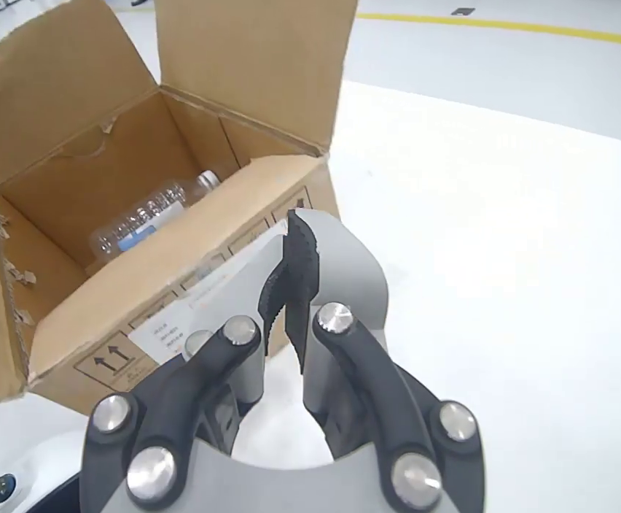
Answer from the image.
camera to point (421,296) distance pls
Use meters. Estimated at 0.348 meters.
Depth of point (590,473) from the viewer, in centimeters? It's 24.0 centimeters away.
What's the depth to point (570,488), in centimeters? I'd say 23.7 centimeters.
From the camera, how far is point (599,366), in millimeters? 277 millimeters.
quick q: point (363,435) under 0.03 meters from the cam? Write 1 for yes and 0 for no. 0
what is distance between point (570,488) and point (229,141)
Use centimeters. Somewhere around 40.3 centimeters.
